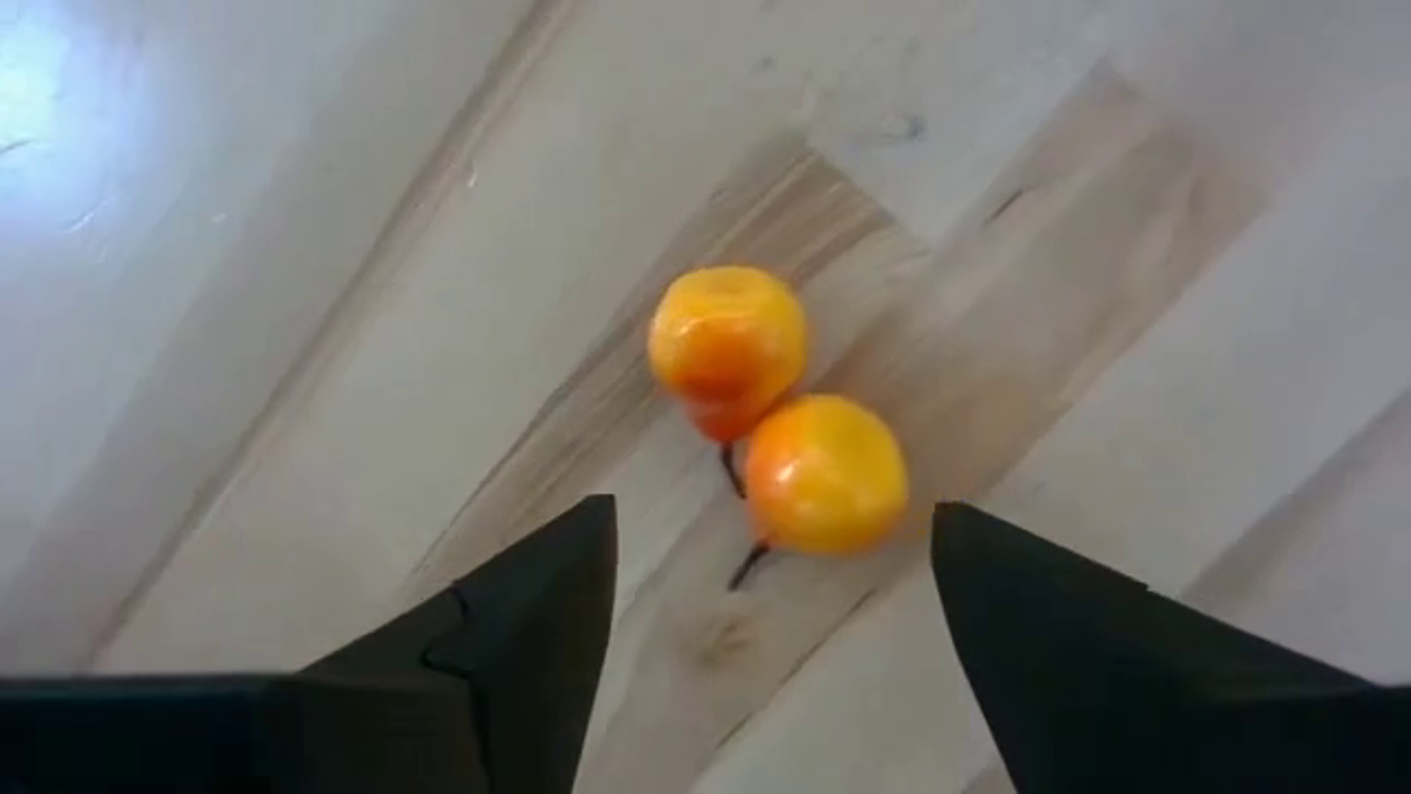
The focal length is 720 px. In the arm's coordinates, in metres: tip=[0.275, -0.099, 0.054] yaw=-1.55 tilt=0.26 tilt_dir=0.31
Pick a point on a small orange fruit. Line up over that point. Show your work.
Small orange fruit: pixel (825, 466)
Spot straight below the gripper: (776, 497)
Error right in the image ≈ 0.008 m
Error up in the image ≈ 0.006 m
Image right, in the arm's axes = (cos(yaw), sin(yaw)) = (cos(-1.55), sin(-1.55)) = (0.021, -1.000)
Image up, in the arm's axes = (-sin(yaw), cos(yaw)) = (1.000, 0.021)
Move = error right × image right + error up × image up = 0.008 × (0.021, -1.000) + 0.006 × (1.000, 0.021) = (0.006, -0.008) m
Target = tip + move = (0.275, -0.099) + (0.006, -0.008) = (0.281, -0.107) m
Length of the move = √(0.006² + (-0.008)²) = 0.010 m
Lined up before moving (within 0.02 m)? 0.010 < 0.02, so yes
